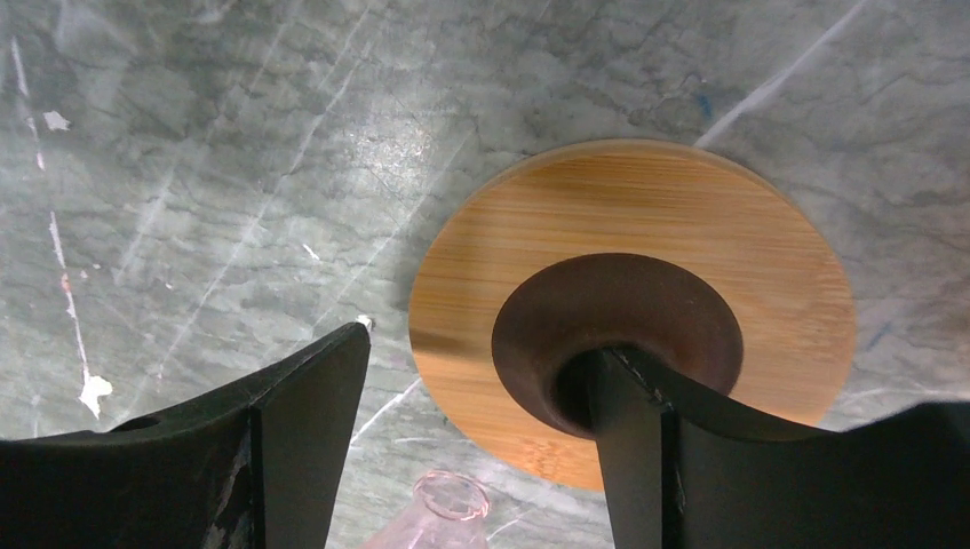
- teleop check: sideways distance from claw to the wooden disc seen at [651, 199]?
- For the wooden disc seen at [651, 199]: 42 mm to the right.
